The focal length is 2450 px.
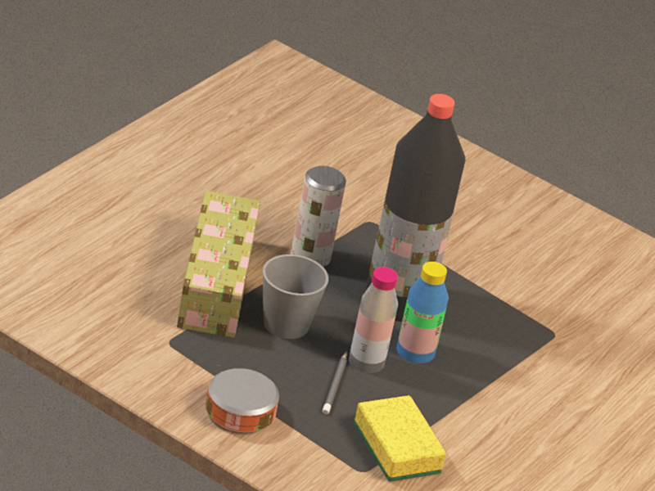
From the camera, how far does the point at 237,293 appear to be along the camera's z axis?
9.903ft

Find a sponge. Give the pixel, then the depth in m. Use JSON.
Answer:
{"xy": [399, 439], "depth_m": 2.898}

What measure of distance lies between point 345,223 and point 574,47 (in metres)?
2.403

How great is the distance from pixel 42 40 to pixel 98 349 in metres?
2.362

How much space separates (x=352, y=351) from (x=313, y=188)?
8.82 inches

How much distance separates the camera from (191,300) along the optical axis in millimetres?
3027

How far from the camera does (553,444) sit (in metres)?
2.988

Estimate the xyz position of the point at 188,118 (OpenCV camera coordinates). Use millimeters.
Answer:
(-194, -178, 3436)

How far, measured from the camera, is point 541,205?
340.0 cm

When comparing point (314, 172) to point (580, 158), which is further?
point (580, 158)

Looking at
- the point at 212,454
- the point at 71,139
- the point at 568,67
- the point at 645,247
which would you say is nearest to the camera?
the point at 212,454

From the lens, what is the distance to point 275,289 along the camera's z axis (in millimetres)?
3019

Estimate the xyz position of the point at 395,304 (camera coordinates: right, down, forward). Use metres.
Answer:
(0.084, 0.073, 2.996)

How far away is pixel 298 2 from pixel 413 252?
255.8 centimetres

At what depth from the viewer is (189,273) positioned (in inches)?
119.49

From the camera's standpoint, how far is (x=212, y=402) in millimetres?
2907

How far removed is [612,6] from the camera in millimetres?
5779

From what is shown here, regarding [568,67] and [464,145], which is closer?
[464,145]
